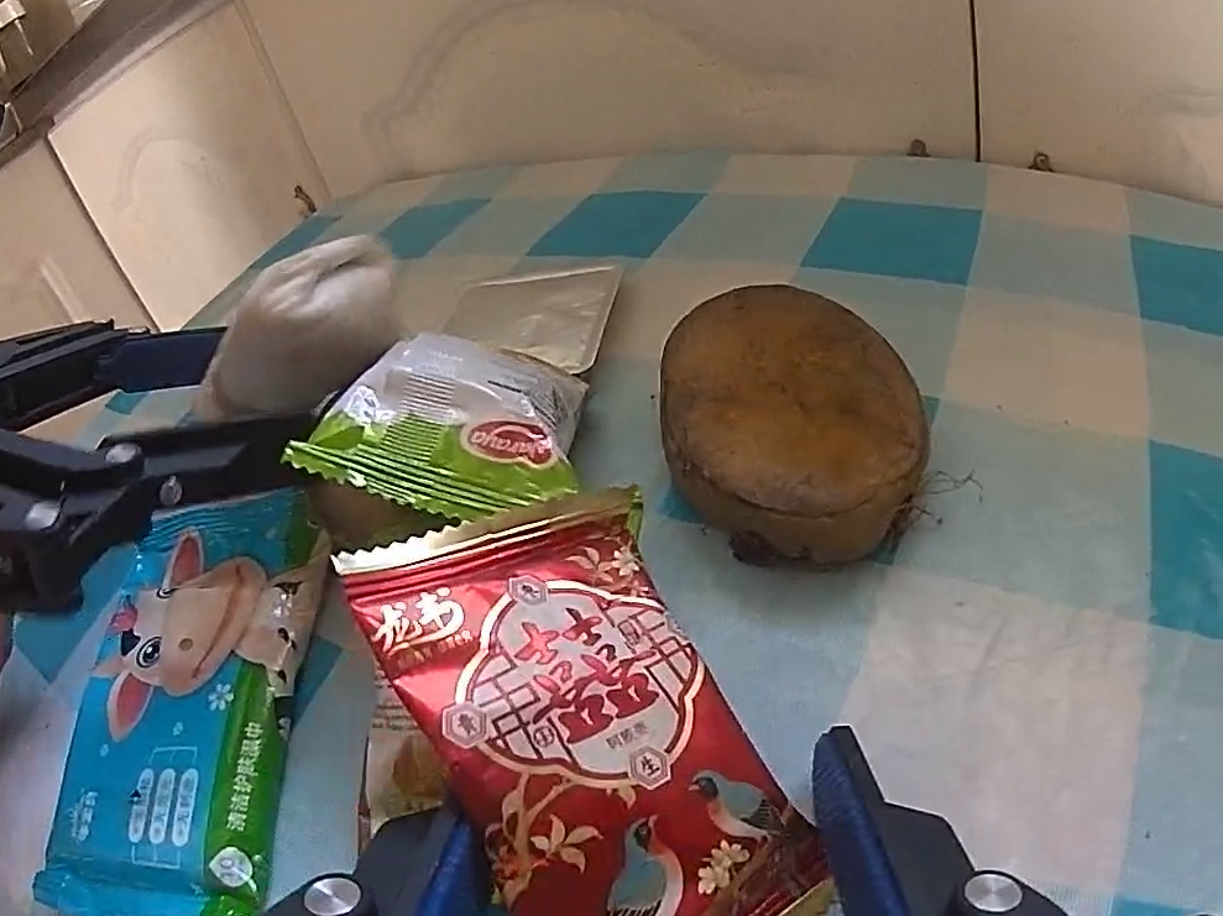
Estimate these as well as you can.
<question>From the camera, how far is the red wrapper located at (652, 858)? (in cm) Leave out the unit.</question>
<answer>10.1</answer>
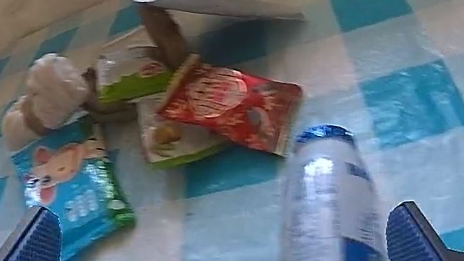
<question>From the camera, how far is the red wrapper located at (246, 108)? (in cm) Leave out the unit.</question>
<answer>25.5</answer>
